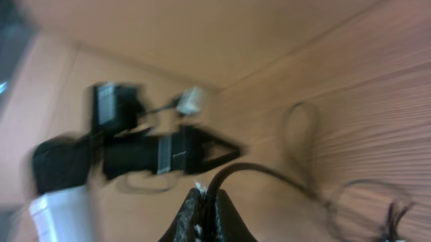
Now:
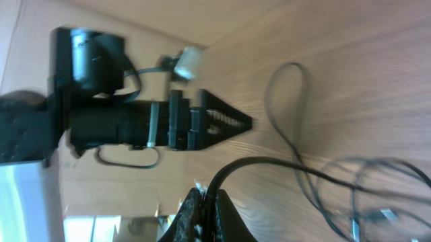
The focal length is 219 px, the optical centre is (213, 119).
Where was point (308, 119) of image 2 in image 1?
[318, 152]
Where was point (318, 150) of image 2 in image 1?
[330, 179]
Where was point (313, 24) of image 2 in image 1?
[316, 71]
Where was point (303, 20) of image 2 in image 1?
[308, 68]
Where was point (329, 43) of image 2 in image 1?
[331, 86]
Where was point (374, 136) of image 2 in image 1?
[377, 164]
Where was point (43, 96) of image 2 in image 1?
moved
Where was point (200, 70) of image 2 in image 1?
[216, 110]
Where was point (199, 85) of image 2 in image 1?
[215, 124]
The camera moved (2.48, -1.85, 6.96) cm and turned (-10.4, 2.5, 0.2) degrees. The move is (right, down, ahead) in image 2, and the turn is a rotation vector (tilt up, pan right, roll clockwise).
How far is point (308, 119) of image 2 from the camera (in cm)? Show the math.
Match in image 1: (318, 152)
Lens distortion: small
Without the rotation = (318, 152) rotated by (10.4, -2.5, -0.2) degrees = (305, 111)
Parallax in y = 111 - 119 = -8 px, too small to triangulate
Depth: about 44.4 cm
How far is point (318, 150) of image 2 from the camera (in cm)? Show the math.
Match in image 1: (330, 179)
Lens distortion: small
Without the rotation = (330, 179) rotated by (10.4, -2.5, -0.2) degrees = (315, 137)
Parallax in y = 137 - 150 = -13 px
Pixels from centre = 137 - 119 = 18 px
Depth = (focal length * move down - pixels from centre * move ahead) / parallax = (219 * (-1.85) - 18 * 6.96) / (-13) = (-405.15 - 125.28) / (-13) = -530.43 / (-13) = 40.8 cm
